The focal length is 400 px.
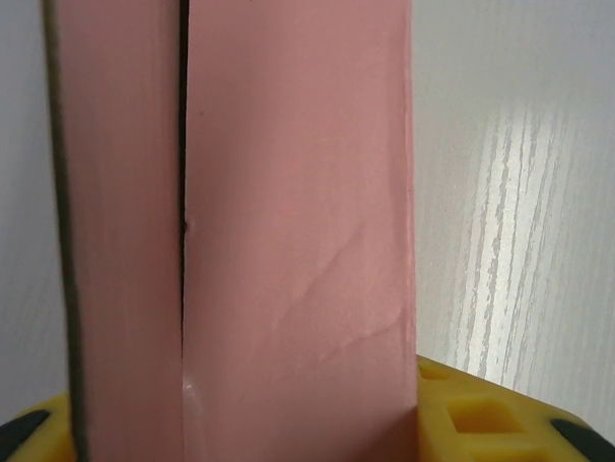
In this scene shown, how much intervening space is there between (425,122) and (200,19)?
0.13m

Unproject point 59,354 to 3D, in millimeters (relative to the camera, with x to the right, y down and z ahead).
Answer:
(-110, 55, 173)

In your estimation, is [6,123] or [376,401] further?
[6,123]

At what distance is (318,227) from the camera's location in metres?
0.07

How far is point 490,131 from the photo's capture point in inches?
6.99

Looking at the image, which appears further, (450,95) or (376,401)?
(450,95)

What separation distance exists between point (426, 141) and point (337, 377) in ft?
0.45

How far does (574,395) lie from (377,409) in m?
0.15

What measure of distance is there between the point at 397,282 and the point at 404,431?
24mm

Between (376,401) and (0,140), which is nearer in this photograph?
(376,401)

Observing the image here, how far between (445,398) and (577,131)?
0.16 metres

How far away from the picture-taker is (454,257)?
175mm

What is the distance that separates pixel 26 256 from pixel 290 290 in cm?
16.5

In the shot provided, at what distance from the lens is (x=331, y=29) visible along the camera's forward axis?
2.72 inches

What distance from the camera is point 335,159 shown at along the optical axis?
68 mm

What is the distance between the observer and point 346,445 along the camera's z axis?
0.215 feet

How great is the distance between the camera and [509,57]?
17.9 cm

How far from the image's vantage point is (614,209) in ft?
0.57

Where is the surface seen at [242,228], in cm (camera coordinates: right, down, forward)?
(-1.1, 0.0, 6.7)

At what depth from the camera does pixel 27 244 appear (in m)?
0.18

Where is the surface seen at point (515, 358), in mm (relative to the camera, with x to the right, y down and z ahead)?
(89, 55, 172)
